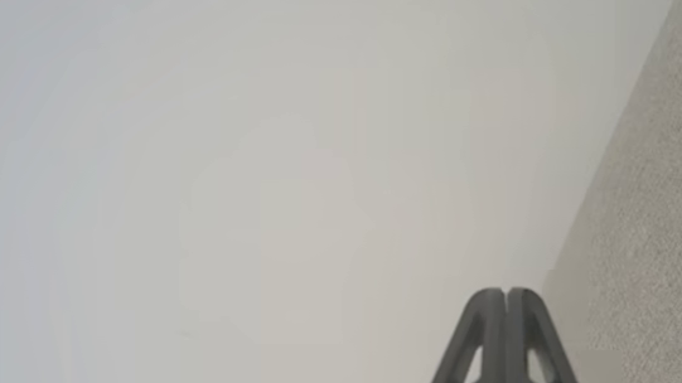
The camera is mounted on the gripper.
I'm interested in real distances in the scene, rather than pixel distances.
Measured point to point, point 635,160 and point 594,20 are 276 millimeters apart.
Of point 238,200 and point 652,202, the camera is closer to point 652,202.
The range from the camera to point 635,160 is 314 millimeters.
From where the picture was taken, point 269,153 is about 607 millimeters away.
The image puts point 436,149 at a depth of 589 millimeters.
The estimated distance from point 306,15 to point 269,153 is 131 millimeters.
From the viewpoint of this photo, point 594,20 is 540 millimeters away.
